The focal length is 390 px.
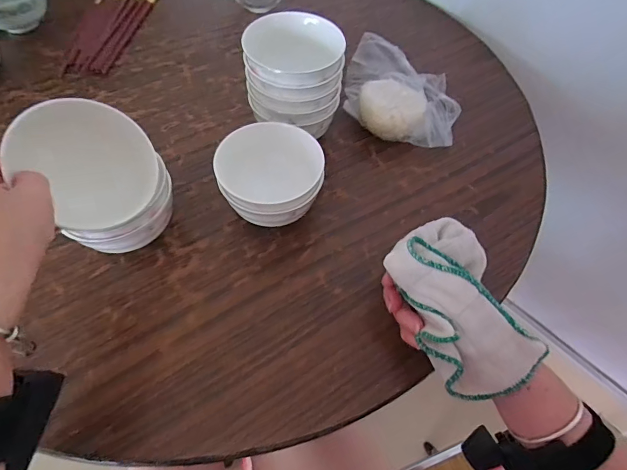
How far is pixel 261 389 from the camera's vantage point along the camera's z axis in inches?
13.33

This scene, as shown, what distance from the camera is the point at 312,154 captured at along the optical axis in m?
0.385

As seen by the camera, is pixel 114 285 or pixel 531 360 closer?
pixel 531 360

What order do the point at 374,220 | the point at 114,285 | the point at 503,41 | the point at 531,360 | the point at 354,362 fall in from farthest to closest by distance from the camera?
the point at 503,41
the point at 374,220
the point at 114,285
the point at 354,362
the point at 531,360

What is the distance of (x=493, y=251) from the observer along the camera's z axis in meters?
0.427

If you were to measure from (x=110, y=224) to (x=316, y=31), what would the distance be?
282mm

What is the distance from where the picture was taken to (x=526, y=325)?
41.35 inches

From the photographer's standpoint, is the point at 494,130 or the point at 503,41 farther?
the point at 503,41

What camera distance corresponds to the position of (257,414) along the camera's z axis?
32.8 centimetres

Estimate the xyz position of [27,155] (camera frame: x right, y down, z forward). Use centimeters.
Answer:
(-21.7, -6.1, 29.9)

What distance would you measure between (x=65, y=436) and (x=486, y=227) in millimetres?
446

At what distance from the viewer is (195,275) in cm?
39.2

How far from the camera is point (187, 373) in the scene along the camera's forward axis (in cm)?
34.5

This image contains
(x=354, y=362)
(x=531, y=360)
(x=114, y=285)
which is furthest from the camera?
(x=114, y=285)

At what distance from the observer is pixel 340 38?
404 mm

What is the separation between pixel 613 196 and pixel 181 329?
70.6cm

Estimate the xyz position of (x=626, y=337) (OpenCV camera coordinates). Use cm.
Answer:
(68.8, 22.5, 83.5)

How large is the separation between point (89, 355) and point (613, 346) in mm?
1045

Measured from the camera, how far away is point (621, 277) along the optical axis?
29.57 inches

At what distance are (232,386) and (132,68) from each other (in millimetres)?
478

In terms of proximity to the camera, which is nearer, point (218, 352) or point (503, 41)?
point (218, 352)

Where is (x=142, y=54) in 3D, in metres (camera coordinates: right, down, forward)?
(-0.257, -0.273, 0.585)

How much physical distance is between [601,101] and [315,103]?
0.459 metres
